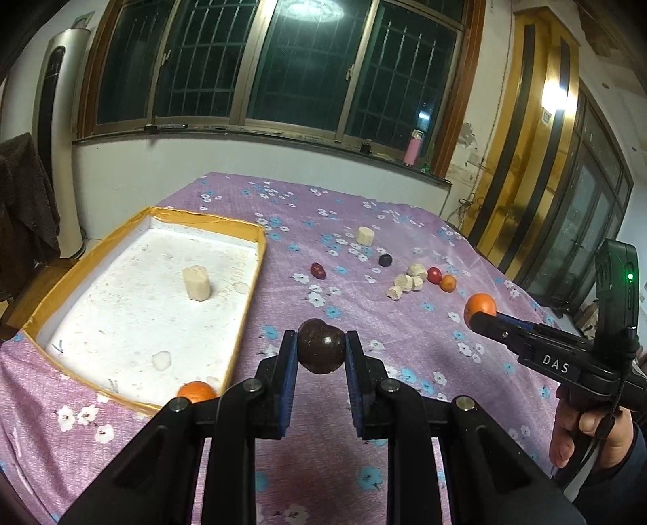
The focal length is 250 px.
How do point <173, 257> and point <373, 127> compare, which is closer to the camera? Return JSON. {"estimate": "point <173, 257>"}
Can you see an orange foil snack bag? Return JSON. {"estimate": false}
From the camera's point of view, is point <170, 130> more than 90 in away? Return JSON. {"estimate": false}
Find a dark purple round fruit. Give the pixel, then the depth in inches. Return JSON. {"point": [322, 350], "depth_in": 4.3}
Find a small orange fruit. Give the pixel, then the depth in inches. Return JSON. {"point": [196, 392], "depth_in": 5.9}
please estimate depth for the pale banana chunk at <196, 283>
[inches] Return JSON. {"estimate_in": 9.8}
